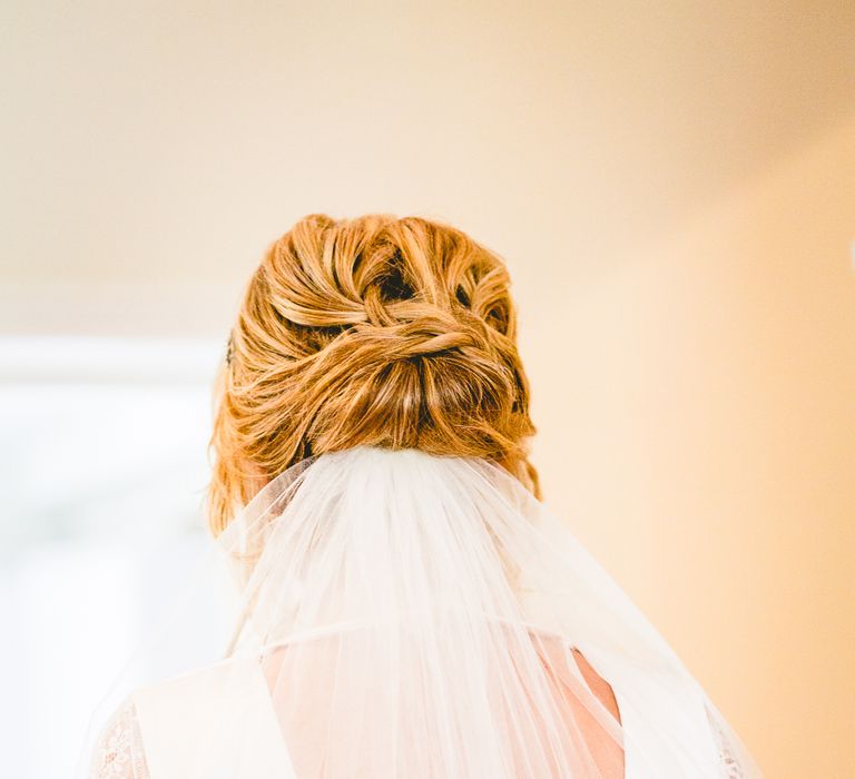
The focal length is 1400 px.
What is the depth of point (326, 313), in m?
0.961
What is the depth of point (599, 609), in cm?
98.9
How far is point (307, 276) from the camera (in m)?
0.983
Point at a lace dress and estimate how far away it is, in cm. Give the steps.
Position in the image: (131, 750)
Edge pixels: (96, 750), (733, 755)
Span in the image = √((733 − 96)² + (755 − 750)²) = 637 px
True span ≈ 39.0 cm
Depth = focal length × true span / span in the image = 1400 × 39.0 / 637 = 85.7 cm
